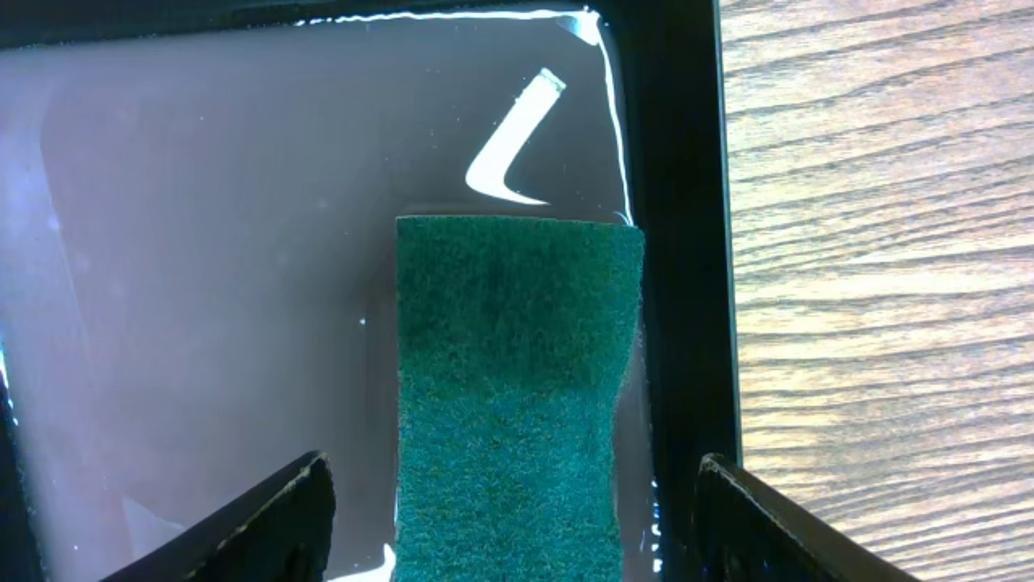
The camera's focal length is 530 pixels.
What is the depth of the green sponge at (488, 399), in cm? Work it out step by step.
Real size ≈ 5.0 cm
Edges: (399, 399), (616, 399)
Apparent size = 616 - 399 = 217 px
Depth = focal length × real size / apparent size = 530 × 5.0 / 217 = 12.2 cm
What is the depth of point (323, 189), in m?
0.137
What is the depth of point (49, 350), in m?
0.137
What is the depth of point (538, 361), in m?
0.119
